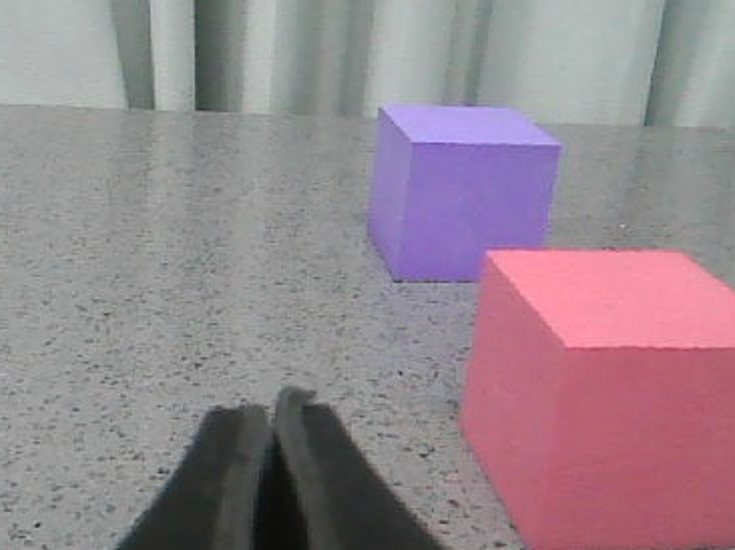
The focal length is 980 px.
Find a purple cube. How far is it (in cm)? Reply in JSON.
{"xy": [460, 189], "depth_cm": 39.0}
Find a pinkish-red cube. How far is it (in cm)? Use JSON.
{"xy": [627, 396], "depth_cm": 23.5}
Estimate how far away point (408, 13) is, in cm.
64.5
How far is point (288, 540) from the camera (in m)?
0.099
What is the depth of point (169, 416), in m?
0.299
